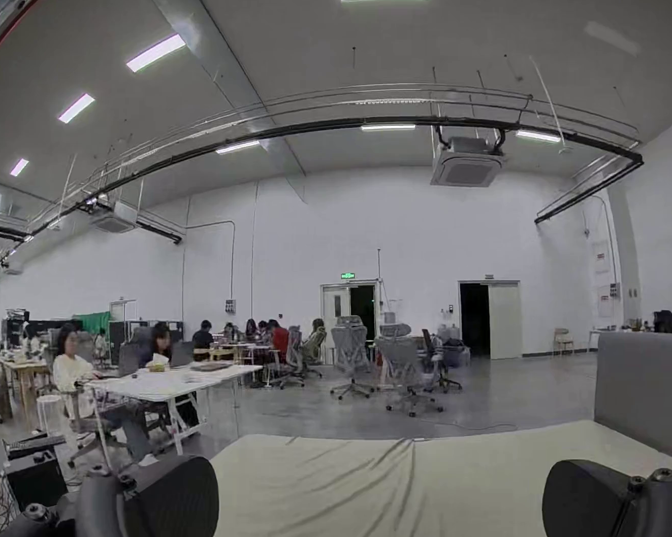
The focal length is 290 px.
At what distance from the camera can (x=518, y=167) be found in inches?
267.73

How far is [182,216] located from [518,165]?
401.04 inches

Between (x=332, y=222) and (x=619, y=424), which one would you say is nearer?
(x=619, y=424)

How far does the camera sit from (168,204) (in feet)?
29.316

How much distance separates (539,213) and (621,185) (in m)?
2.759

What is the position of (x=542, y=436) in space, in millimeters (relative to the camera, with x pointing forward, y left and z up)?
(997, -1003, -804)

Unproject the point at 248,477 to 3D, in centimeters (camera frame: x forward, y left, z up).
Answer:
(91.9, 38.5, -80.2)

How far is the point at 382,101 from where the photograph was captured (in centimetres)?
361.9

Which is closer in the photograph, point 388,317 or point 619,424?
point 619,424

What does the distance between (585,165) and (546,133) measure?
471.4 centimetres

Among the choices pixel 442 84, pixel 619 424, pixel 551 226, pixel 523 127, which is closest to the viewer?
pixel 619 424

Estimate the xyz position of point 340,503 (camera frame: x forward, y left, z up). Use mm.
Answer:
(731, 15, -757)

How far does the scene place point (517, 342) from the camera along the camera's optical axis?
629.0 centimetres

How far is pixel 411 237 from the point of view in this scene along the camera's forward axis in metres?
7.293

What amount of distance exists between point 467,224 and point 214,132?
6528mm

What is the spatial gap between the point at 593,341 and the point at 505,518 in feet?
27.475

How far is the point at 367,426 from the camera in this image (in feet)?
8.862

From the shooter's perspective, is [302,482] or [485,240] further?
[485,240]

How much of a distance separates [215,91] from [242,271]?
4.791 meters

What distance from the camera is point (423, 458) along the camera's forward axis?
1.009 meters

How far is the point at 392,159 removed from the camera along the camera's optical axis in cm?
742.6

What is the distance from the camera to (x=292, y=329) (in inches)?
193.63

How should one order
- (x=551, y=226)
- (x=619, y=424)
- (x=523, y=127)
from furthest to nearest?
(x=551, y=226) → (x=523, y=127) → (x=619, y=424)
